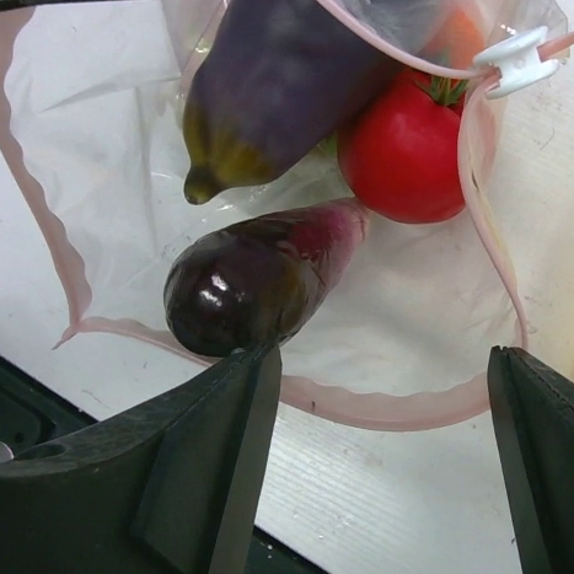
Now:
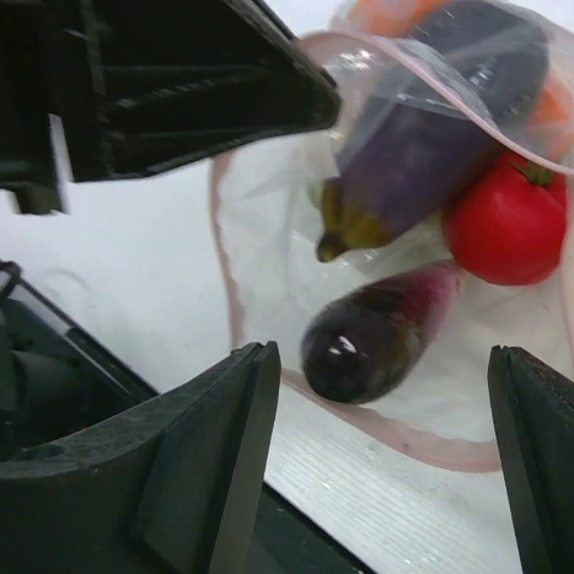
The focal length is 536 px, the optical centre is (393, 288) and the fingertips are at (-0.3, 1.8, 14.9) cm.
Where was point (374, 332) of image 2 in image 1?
[255, 264]
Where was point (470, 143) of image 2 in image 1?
[358, 52]
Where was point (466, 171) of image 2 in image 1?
[357, 88]
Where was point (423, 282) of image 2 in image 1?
[320, 215]
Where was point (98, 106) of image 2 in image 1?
out of view
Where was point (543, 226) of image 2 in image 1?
[452, 153]
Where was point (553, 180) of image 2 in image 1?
[460, 99]
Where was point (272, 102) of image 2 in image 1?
out of view
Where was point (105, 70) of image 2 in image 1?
out of view
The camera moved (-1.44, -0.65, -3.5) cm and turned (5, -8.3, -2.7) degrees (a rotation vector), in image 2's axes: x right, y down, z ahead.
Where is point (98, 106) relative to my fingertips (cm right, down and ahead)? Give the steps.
In image 1: out of view, so can't triangulate
Depth by eye ≈ 13.3 cm
Right of the camera = (x − centre x) × depth / focal length = (98 − 393) × 13.3 / 536 = -7.3 cm
Down from the camera = (y − centre y) × depth / focal length = (106 − 288) × 13.3 / 536 = -4.5 cm
Offset = (right, down, depth) − fingertips = (-7.3, -4.5, 13.3) − (-0.3, 1.8, 14.9) = (-7.0, -6.3, -1.6) cm
Would the fingertips close on that exact spot? no
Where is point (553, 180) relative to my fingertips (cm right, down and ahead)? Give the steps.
In image 1: (460, 99)
Lens distortion: small
Without the rotation = (460, 99) rotated by (-5, 8.3, 2.7) degrees = (546, 151)
Shift in y = 151 − 180 = -29 px
Pixels from centre = 151 − 288 = -137 px
Depth = (focal length × move down − pixels from centre × move ahead) / shift = (536 × (-0.65) − (-137) × (-3.5)) / (-29) = (-348.4 − 479.5) / (-29) = -827.9 / (-29) = 28.5 cm
Right of the camera = (x − centre x) × depth / focal length = (553 − 393) × 28.5 / 536 = 8.5 cm
Down from the camera = (y − centre y) × depth / focal length = (180 − 288) × 28.5 / 536 = -5.7 cm
Offset = (right, down, depth) − fingertips = (8.5, -5.7, 28.5) − (-0.3, 1.8, 14.9) = (8.8, -7.5, 13.6) cm
Would the fingertips close on that exact spot? no
